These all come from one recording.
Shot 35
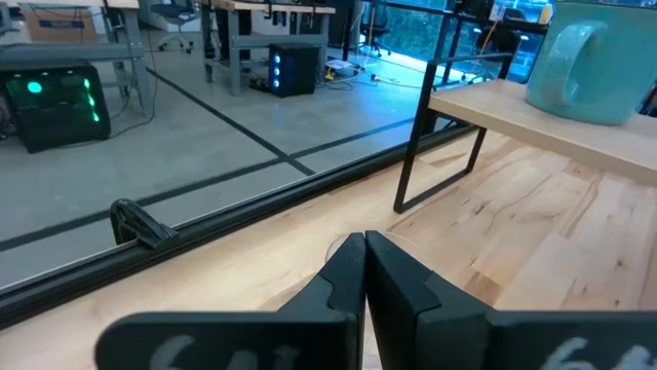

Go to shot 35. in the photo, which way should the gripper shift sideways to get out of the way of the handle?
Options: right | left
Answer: left
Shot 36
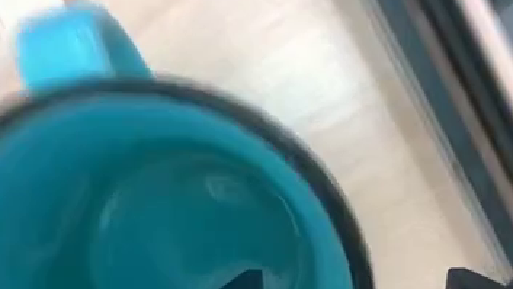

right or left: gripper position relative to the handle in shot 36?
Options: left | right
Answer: right
